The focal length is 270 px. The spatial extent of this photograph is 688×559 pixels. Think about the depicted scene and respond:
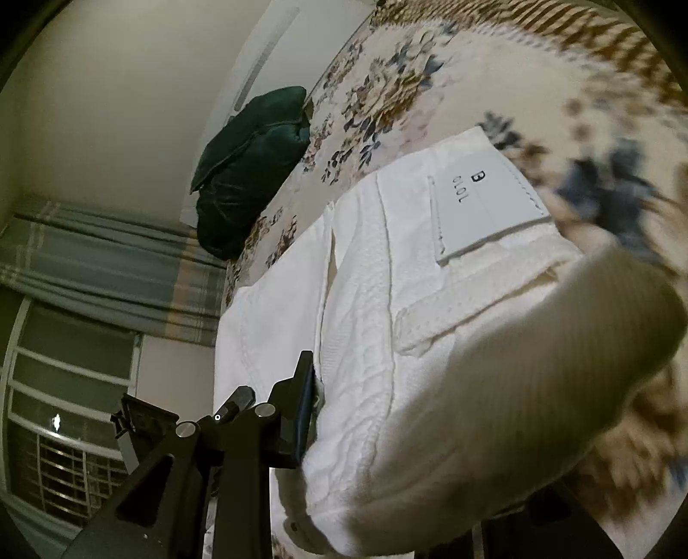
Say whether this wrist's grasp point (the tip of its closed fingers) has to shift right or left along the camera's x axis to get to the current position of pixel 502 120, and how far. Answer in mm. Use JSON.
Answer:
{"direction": "right", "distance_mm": 208}

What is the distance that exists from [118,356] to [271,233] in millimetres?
1619

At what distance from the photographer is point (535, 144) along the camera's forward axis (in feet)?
0.669

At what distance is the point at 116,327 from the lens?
1503 mm

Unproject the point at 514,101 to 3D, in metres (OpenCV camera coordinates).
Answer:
(0.227, -0.253, 0.223)

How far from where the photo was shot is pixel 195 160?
1.683 meters

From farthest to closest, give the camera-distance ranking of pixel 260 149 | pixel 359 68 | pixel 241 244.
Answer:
pixel 241 244, pixel 260 149, pixel 359 68

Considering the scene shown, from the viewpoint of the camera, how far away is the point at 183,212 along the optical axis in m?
2.043

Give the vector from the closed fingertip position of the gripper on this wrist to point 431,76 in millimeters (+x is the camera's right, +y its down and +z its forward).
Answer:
(178, -473, 247)

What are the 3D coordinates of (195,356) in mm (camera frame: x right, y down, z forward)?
(-1122, 481, 1774)

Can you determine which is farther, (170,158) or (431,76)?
(170,158)

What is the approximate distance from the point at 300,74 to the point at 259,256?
1.255 meters

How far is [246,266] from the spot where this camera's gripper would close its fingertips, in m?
1.280

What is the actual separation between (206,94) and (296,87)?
2.336ft

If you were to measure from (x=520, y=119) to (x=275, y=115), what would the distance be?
48.11 inches

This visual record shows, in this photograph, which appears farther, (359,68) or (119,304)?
(119,304)

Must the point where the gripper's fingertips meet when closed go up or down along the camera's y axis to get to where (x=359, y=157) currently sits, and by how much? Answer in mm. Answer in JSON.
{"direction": "up", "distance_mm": 358}

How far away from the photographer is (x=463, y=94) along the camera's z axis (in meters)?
0.303

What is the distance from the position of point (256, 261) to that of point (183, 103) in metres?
1.425

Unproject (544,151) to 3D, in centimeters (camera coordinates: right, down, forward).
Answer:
(22.2, -15.6, 19.5)

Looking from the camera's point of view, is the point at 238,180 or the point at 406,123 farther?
the point at 238,180

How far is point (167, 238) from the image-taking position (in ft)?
6.630

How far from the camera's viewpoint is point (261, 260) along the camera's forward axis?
42.33 inches

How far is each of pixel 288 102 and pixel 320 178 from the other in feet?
2.498

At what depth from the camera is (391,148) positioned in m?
0.456

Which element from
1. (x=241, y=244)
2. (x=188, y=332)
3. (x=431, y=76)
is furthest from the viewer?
(x=188, y=332)

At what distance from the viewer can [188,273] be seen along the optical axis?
2.016m
